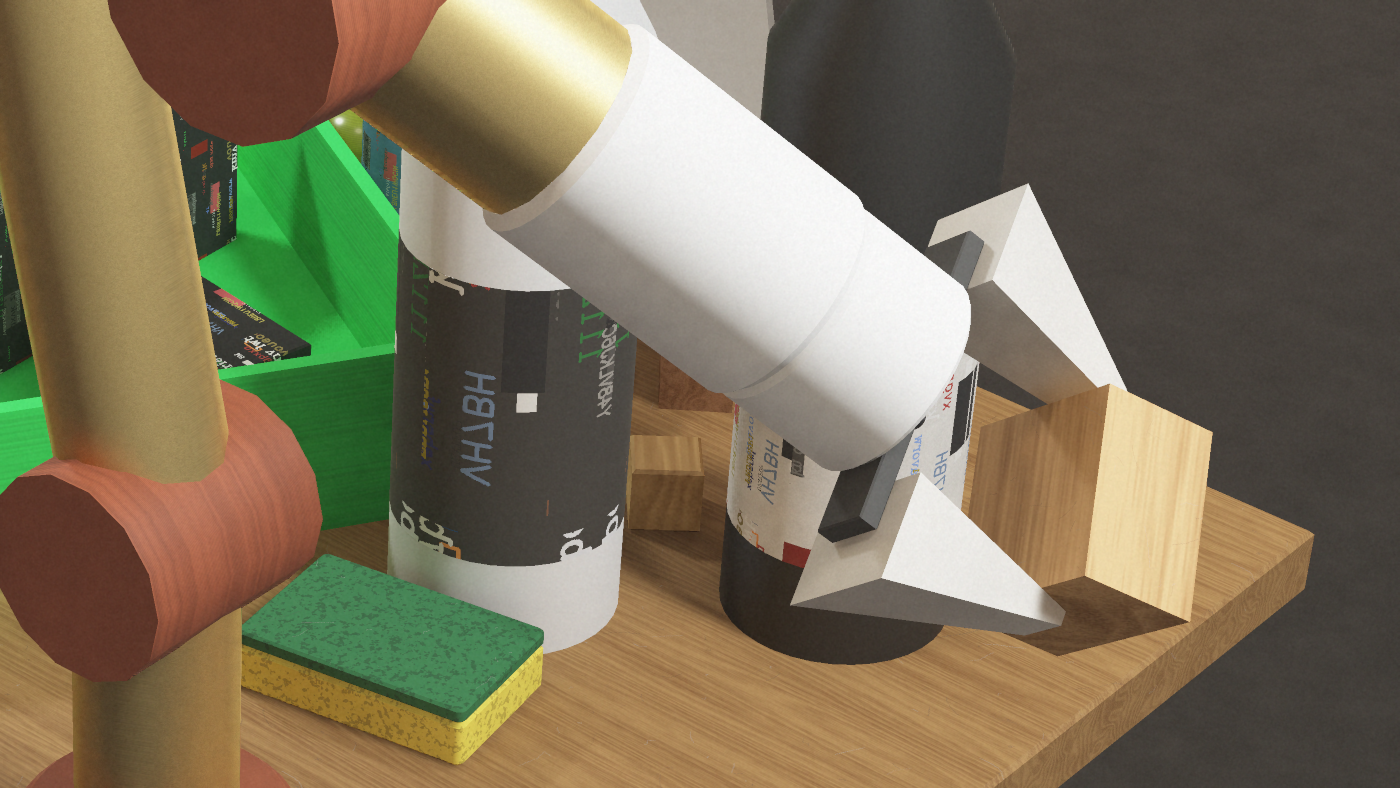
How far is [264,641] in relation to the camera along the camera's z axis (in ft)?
4.463

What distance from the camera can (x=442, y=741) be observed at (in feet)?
4.399

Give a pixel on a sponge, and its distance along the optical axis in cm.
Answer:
(391, 658), 135.5 cm

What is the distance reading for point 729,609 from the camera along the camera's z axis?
1.436 meters

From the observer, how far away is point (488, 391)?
4.424 ft

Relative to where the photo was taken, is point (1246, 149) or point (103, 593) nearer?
point (103, 593)

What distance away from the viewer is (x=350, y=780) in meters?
1.334

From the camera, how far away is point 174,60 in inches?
34.11

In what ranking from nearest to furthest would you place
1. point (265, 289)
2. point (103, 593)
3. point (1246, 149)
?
1. point (103, 593)
2. point (265, 289)
3. point (1246, 149)

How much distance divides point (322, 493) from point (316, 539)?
0.248 m

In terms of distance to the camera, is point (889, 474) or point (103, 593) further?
point (103, 593)

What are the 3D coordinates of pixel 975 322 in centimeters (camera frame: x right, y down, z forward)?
(7.1, -1.8, 97.3)

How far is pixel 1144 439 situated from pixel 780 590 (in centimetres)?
45.7

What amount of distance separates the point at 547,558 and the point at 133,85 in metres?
0.323

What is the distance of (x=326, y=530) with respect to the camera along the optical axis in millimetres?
1471

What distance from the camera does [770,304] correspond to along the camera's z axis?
0.903m

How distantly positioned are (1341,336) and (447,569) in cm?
223.4

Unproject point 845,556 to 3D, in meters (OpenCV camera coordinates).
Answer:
(0.036, 0.040, 0.931)
